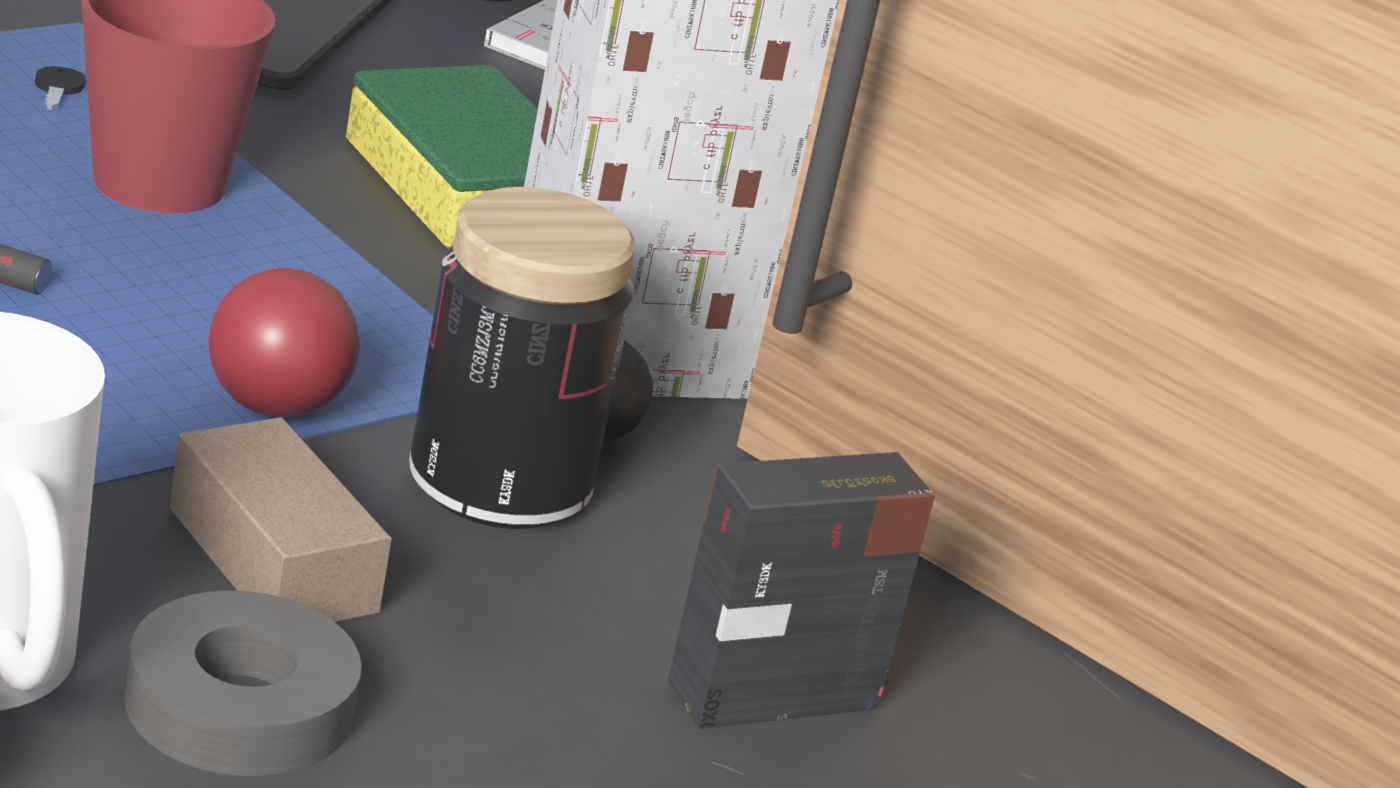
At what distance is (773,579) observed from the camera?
36.10 inches

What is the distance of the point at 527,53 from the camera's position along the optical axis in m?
1.385

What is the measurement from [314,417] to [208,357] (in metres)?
0.054

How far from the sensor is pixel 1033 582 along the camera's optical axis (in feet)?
3.359

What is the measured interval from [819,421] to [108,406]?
0.259 m

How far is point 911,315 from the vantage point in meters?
1.027

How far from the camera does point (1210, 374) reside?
0.953m

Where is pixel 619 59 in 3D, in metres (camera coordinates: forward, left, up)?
(1.042, 0.029, 0.121)

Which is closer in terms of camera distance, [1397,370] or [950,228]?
[1397,370]

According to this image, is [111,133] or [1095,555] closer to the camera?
[1095,555]

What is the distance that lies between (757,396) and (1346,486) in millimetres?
243

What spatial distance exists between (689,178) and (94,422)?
296 mm

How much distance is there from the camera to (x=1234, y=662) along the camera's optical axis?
0.978 m

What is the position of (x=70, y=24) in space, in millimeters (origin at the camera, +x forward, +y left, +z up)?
(1320, 288, 169)

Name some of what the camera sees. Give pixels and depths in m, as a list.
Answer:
- sponge (442,136): 1.216 m
- mug (43,500): 0.823 m

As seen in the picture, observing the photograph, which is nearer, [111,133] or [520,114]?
[111,133]

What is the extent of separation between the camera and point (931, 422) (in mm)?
1034

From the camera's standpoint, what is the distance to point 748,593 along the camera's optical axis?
0.916 meters
